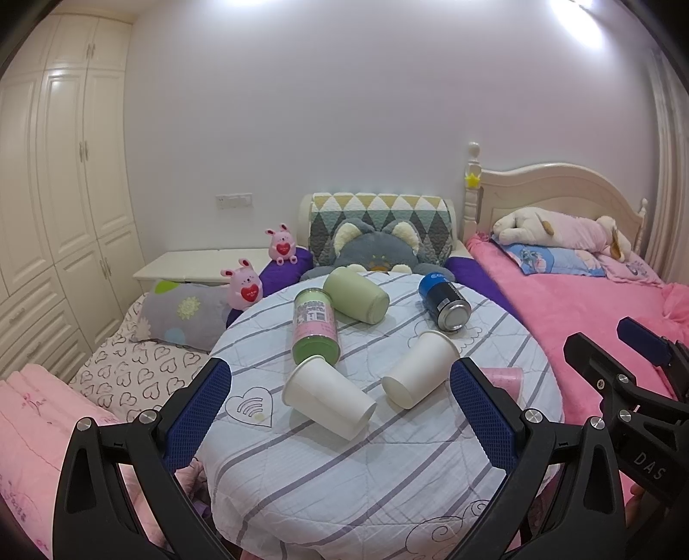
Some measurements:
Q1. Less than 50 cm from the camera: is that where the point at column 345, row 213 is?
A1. No.

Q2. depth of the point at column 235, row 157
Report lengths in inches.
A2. 50.1 in.

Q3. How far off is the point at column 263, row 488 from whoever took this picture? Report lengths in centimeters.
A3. 19.9 cm.

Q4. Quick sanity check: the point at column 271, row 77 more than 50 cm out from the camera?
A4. Yes.

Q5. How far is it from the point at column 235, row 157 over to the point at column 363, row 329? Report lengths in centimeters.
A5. 128.7 cm.

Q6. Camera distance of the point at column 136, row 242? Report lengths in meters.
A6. 1.595 m.

